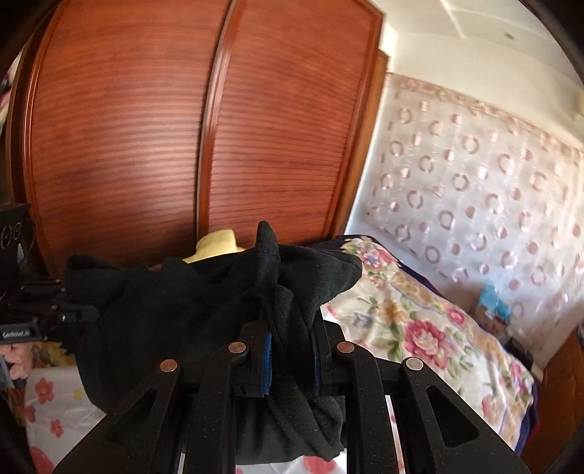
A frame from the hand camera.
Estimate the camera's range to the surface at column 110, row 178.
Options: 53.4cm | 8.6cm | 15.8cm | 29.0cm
53.4cm
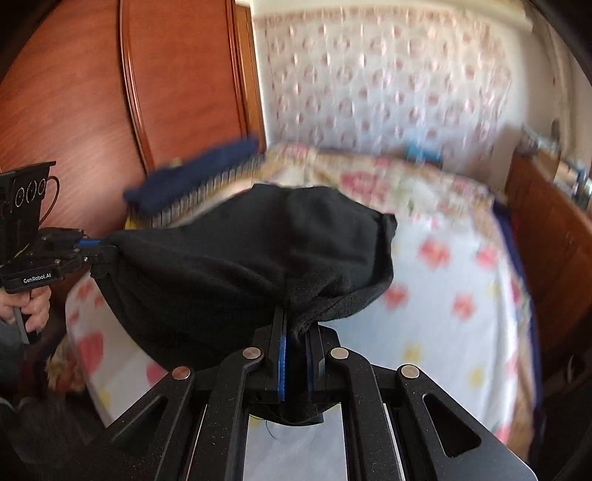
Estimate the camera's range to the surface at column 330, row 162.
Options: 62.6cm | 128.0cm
128.0cm
